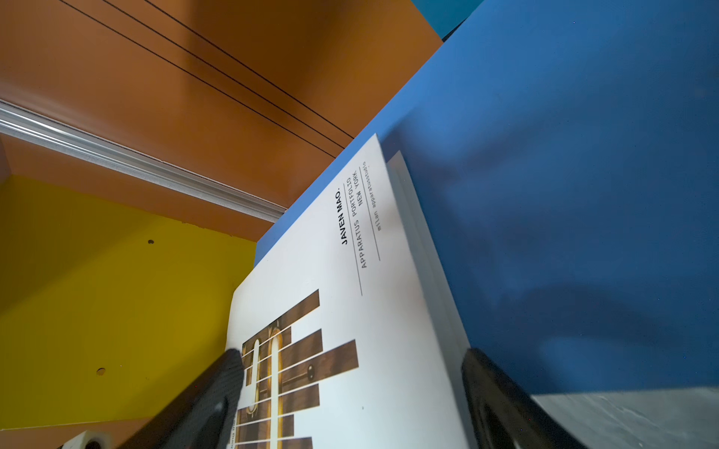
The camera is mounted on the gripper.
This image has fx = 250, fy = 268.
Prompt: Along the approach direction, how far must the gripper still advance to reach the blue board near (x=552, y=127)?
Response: Only counting the approach direction, the blue board near (x=552, y=127) is forward of the fingertip plane by 0.053 metres.

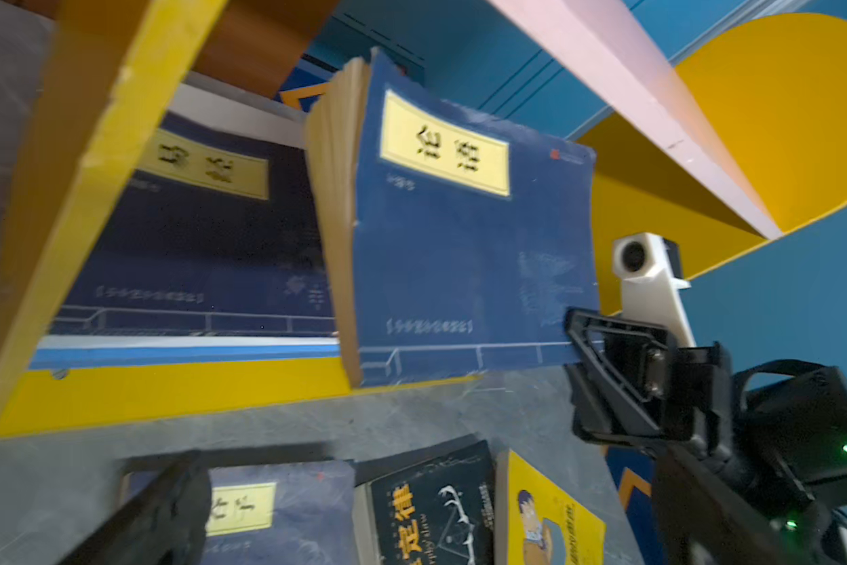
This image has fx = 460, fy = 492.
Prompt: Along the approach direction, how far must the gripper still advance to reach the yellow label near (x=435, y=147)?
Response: Only counting the approach direction, the yellow label near (x=435, y=147) is forward of the fingertip plane by 0.154 metres.

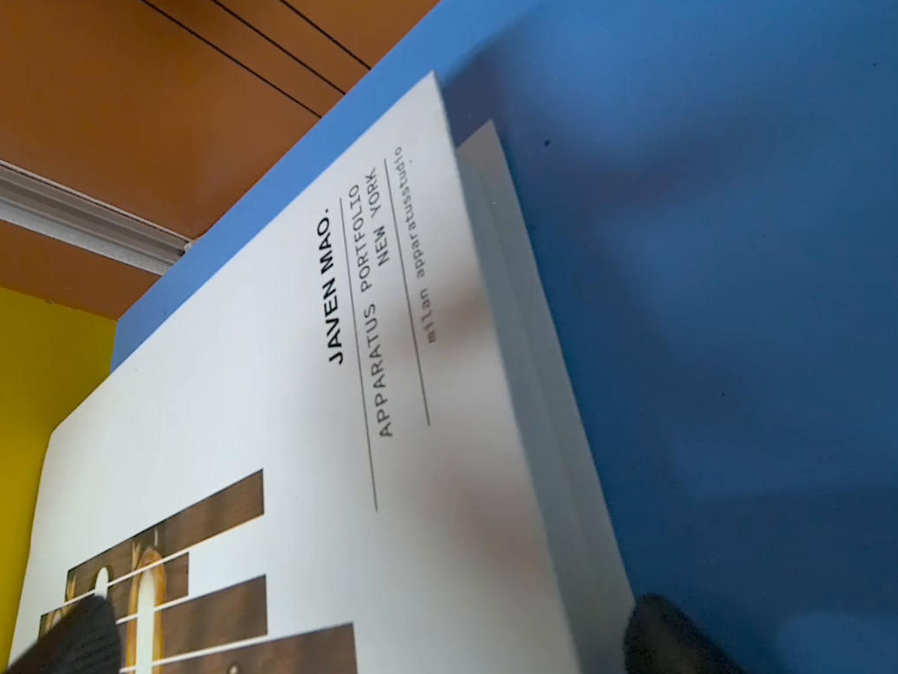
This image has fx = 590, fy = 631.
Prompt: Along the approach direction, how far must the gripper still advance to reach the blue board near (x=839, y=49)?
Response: Only counting the approach direction, the blue board near (x=839, y=49) is forward of the fingertip plane by 0.051 metres.

